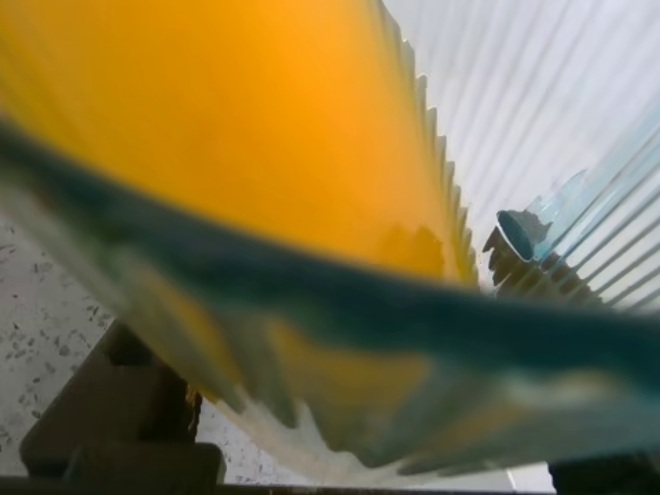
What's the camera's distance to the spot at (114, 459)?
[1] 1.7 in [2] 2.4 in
2
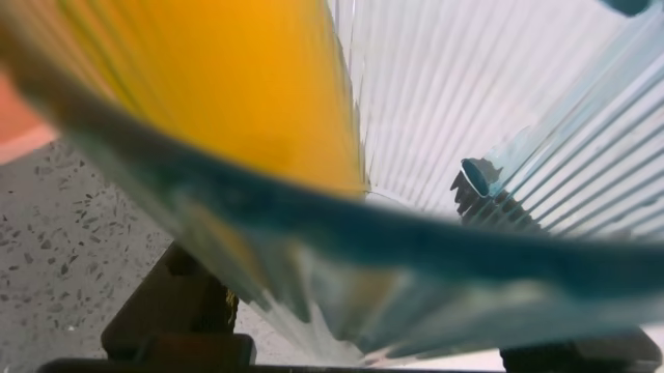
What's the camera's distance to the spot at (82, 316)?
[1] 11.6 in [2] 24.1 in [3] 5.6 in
3
